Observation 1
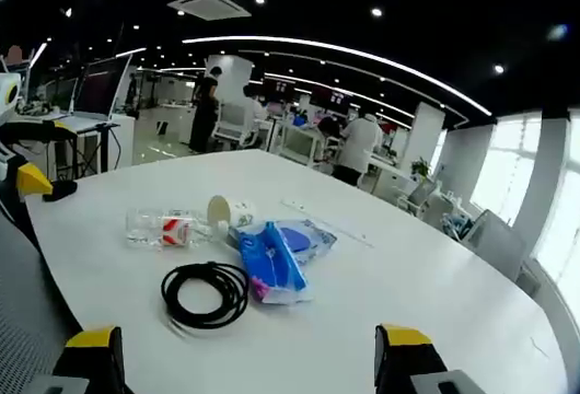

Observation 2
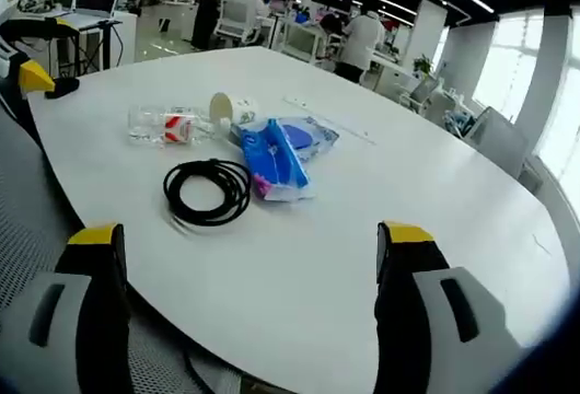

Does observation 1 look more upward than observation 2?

yes

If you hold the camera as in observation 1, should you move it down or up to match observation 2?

down

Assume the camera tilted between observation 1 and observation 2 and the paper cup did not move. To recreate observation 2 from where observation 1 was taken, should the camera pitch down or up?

down

